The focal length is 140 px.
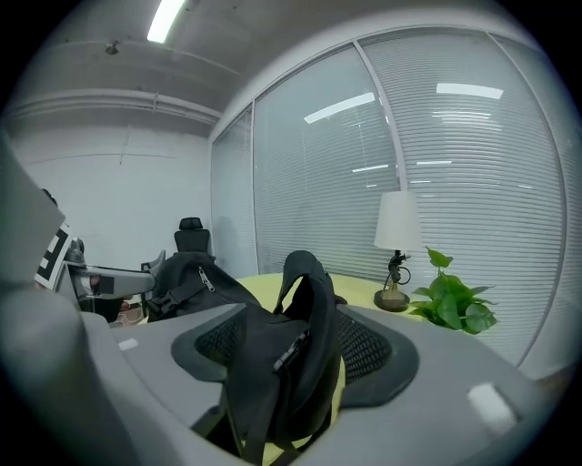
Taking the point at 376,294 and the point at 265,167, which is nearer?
the point at 376,294

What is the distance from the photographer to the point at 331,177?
744 millimetres

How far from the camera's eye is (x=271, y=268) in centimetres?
111.7

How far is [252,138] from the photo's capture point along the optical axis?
3.784 ft

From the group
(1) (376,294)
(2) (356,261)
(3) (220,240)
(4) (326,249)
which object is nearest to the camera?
(1) (376,294)

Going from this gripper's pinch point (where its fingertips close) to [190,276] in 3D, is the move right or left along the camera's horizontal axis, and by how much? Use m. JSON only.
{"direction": "left", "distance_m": 0.187}

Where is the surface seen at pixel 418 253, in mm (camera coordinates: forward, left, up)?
(511, -605, -92)

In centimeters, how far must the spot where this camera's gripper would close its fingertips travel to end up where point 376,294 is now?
52.4

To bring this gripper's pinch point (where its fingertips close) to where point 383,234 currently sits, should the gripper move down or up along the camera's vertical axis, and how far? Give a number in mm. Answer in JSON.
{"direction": "up", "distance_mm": 52}

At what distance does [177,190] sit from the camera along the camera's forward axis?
64.53 inches

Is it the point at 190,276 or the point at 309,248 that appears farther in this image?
the point at 309,248

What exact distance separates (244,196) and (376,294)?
129.6cm

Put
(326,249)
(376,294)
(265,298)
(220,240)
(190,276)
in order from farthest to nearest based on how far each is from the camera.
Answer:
1. (220,240)
2. (326,249)
3. (265,298)
4. (376,294)
5. (190,276)

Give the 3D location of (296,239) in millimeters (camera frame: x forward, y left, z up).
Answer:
(935, -39, -39)

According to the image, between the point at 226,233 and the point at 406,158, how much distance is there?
5.808ft

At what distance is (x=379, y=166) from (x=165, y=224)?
2435 millimetres

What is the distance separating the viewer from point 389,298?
1.323ft

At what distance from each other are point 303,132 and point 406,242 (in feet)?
3.00

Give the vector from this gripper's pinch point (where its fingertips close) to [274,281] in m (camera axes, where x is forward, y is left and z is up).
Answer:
(0.623, 0.086, -0.208)

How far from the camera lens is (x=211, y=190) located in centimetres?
185.3

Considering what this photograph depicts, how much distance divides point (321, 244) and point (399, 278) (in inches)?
19.62

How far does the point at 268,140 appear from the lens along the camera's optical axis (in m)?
1.03

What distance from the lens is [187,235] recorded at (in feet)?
5.63

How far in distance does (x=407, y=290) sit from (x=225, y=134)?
2416 millimetres

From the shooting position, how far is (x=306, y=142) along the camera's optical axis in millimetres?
820

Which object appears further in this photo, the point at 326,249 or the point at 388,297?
the point at 326,249

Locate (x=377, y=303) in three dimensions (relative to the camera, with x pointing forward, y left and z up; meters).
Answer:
(0.416, -0.311, -0.249)
